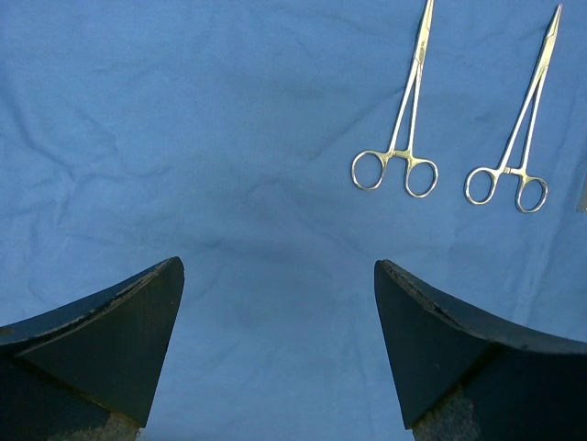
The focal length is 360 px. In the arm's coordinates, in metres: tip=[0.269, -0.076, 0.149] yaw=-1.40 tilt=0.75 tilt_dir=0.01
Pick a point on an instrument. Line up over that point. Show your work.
Instrument: at (537, 83)
Where the gripper would land: (262, 221)
Error right in the image ≈ 0.219 m
Error up in the image ≈ 0.108 m
Image right, in the arm's axes = (cos(yaw), sin(yaw)) = (cos(-1.40), sin(-1.40)) = (0.170, -0.985)
Image up, in the arm's axes = (-sin(yaw), cos(yaw)) = (0.985, 0.170)
Move = error right × image right + error up × image up = 0.219 × (0.170, -0.985) + 0.108 × (0.985, 0.170) = (0.144, -0.197) m
New position = tip + move = (0.269, -0.076) + (0.144, -0.197) = (0.413, -0.273) m
Length of the move = √(0.144² + (-0.197)²) = 0.244 m
Lined up before moving (within 0.02 m)? 0.244 ≥ 0.02, so no
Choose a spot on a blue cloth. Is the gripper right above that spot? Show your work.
Blue cloth: at (193, 130)
Where the gripper would land: (262, 221)
Error right in the image ≈ -0.049 m
Error up in the image ≈ 0.066 m
Image right, in the arm's axes = (cos(yaw), sin(yaw)) = (cos(-1.40), sin(-1.40)) = (0.170, -0.985)
Image up, in the arm's axes = (-sin(yaw), cos(yaw)) = (0.985, 0.170)
Move = error right × image right + error up × image up = -0.049 × (0.170, -0.985) + 0.066 × (0.985, 0.170) = (0.057, 0.059) m
New position = tip + move = (0.269, -0.076) + (0.057, 0.059) = (0.326, -0.017) m
Length of the move = √(0.057² + 0.059²) = 0.082 m
Lined up (within 0.02 m)? 0.082 ≥ 0.02, so no
